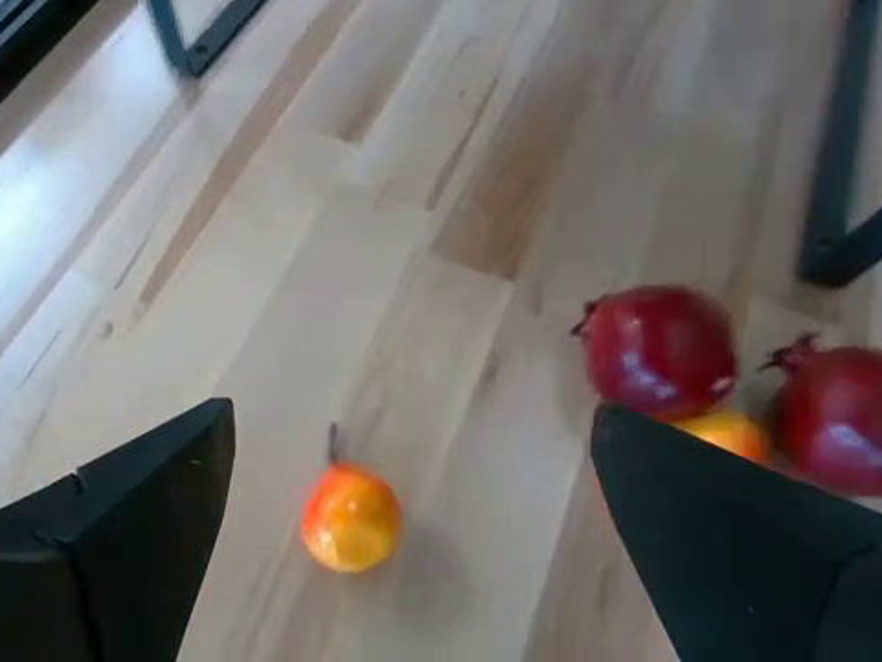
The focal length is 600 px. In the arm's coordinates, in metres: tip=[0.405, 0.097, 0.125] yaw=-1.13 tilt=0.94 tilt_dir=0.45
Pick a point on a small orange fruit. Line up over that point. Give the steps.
Small orange fruit: at (350, 519)
Spot straight below the gripper: (400, 569)
Error right in the image ≈ -0.016 m
Error up in the image ≈ 0.009 m
Image right, in the arm's axes = (cos(yaw), sin(yaw)) = (cos(-1.13), sin(-1.13)) = (0.427, -0.904)
Image up, in the arm's axes = (-sin(yaw), cos(yaw)) = (0.904, 0.427)
Move = error right × image right + error up × image up = -0.016 × (0.427, -0.904) + 0.009 × (0.904, 0.427) = (0.001, 0.018) m
Target = tip + move = (0.405, 0.097) + (0.001, 0.018) = (0.406, 0.115) m
Distance to move = √(0.001² + 0.018²) = 0.018 m
Lined up already (within 0.02 m)? 0.018 < 0.02, so yes
